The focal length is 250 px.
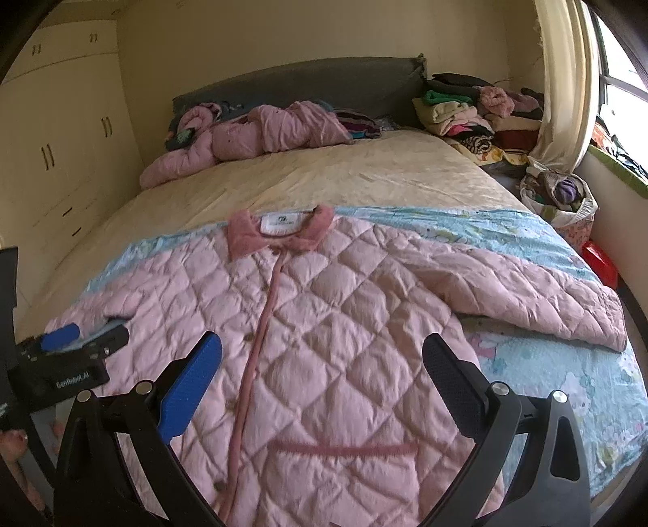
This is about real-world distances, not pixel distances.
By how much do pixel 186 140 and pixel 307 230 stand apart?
53.09 inches

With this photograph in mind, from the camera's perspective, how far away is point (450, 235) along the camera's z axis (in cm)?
46.5

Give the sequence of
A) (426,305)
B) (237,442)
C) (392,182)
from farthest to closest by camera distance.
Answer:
(392,182) > (426,305) > (237,442)

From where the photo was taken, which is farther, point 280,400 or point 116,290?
point 116,290

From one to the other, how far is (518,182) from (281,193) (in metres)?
1.45

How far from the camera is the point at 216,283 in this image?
405 millimetres

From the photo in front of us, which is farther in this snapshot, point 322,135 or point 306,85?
point 306,85

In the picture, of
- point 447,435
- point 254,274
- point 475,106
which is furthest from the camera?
point 475,106

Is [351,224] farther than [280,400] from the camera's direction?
Yes

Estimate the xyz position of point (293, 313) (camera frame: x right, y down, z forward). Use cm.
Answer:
(-3.9, 6.4, 33.4)

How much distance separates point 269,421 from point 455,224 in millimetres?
533

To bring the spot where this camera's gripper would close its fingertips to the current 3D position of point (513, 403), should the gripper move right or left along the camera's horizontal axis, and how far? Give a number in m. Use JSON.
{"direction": "right", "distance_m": 0.059}

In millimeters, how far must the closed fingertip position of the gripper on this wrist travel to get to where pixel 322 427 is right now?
136

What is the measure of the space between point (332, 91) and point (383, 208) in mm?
1496

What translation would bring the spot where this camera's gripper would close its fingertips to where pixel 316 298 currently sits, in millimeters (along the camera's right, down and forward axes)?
(-10, 11, 224)

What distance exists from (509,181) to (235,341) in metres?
1.68

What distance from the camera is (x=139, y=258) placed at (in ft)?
1.88

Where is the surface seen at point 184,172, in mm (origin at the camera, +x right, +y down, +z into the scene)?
(-821, -552, 1241)

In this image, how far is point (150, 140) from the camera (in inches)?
76.03

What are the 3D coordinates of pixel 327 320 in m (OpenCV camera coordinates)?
(0.006, 0.070, 0.315)

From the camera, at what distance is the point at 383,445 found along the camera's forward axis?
178 millimetres

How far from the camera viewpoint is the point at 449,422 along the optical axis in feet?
0.58

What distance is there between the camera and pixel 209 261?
455 mm

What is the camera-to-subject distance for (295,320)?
12.66 inches

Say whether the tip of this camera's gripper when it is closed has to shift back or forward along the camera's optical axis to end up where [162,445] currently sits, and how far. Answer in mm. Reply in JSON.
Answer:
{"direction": "back", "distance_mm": 87}

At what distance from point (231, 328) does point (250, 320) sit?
3.0 centimetres

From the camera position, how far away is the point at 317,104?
1124 millimetres
